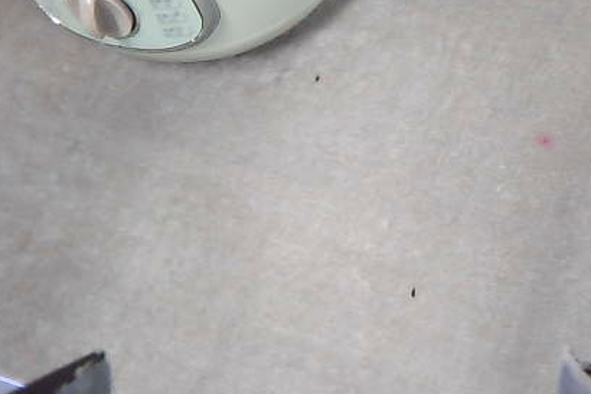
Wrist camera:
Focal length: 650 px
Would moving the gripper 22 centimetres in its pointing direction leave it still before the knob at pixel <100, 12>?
yes
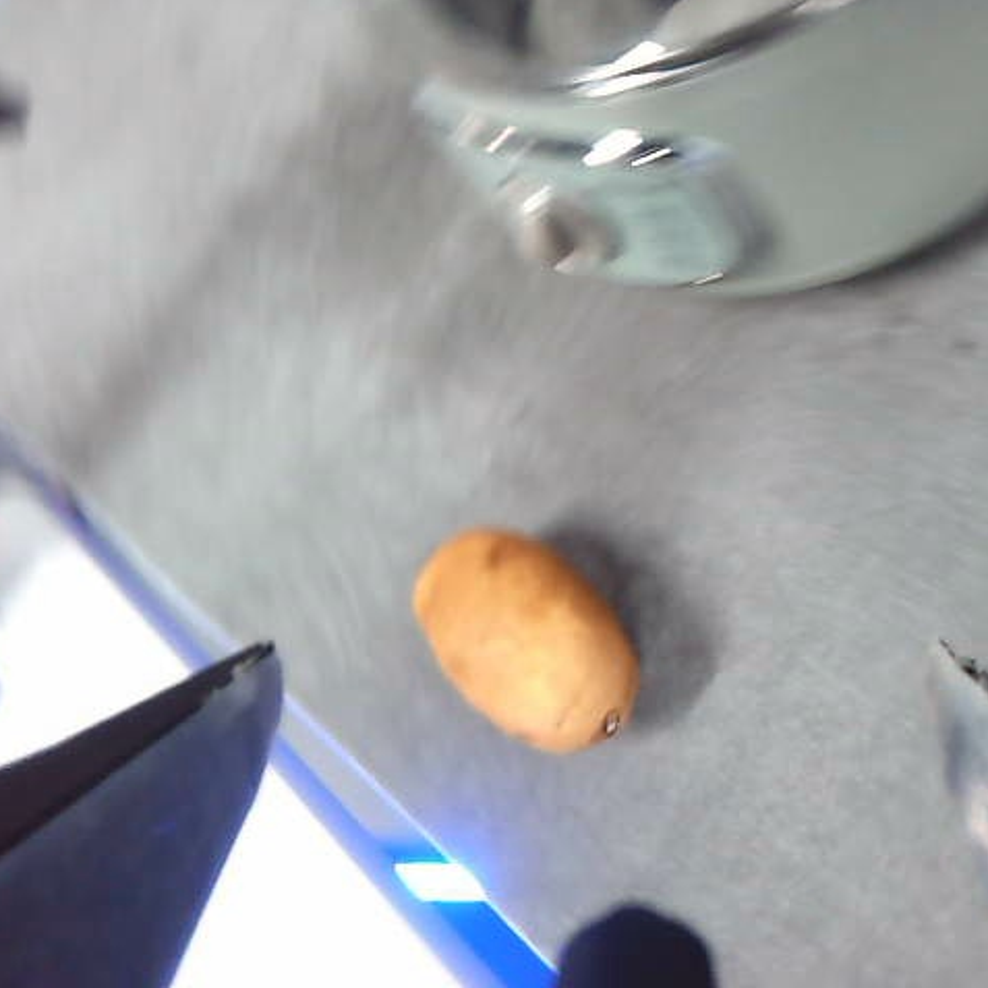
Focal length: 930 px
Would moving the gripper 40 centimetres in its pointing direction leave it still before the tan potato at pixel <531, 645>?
no
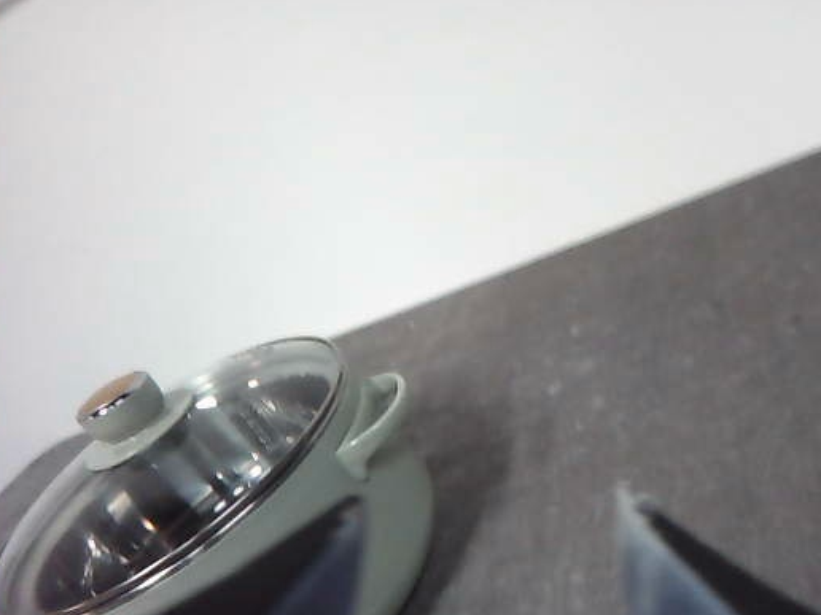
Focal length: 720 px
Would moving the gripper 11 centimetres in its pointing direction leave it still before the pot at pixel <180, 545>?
yes
